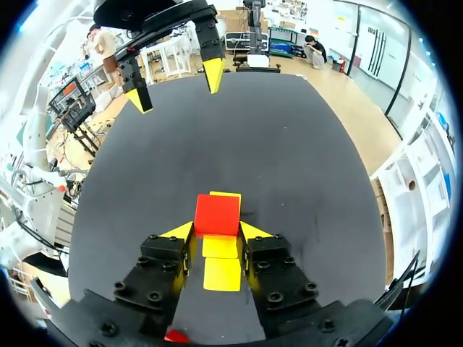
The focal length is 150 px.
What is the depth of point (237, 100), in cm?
37.7
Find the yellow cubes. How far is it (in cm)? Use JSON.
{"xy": [222, 273], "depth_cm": 10.4}
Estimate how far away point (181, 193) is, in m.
0.25
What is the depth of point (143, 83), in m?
0.15
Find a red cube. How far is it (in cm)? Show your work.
Location: (218, 212)
Edge pixels: (195, 215), (239, 217)
Size in the image = √((239 − 195)² + (217 − 215)²) = 44 px
Real size ≈ 3.1 cm
Distance = focal length × real size / size in the image = 150 × 3.1 / 44 = 10.6 cm
